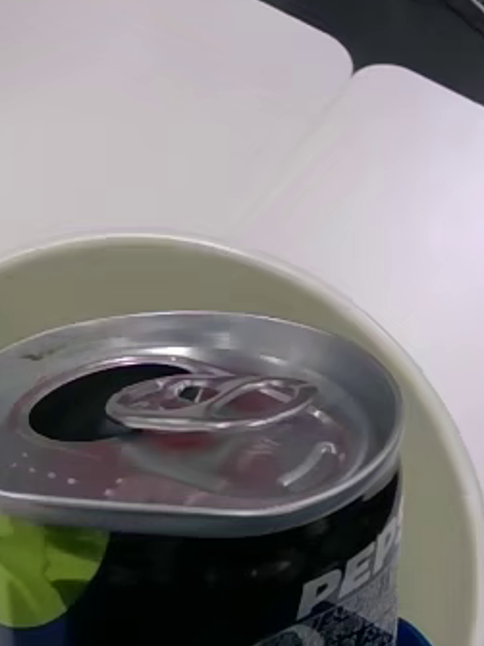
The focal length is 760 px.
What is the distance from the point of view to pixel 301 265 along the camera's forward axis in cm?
54.5

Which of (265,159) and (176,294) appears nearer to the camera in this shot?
(176,294)

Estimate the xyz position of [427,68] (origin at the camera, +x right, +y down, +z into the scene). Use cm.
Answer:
(45.2, -62.1, 193.2)

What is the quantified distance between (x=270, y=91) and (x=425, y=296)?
0.216m

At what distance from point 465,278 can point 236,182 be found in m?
0.182

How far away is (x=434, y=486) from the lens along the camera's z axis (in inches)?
9.59

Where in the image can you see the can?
(180, 602)

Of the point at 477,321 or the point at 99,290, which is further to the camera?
the point at 477,321

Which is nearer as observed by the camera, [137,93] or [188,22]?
[137,93]

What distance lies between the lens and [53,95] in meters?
0.597

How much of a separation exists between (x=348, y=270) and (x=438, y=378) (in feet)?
0.326

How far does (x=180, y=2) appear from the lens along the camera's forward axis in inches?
26.34

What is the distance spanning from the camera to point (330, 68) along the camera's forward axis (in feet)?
2.141

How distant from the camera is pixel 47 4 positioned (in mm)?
648

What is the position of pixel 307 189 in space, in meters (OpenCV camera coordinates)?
(0.049, -0.099, 0.582)

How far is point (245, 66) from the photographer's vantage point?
0.640m

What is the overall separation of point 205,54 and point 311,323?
0.438 meters

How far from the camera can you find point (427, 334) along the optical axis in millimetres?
530
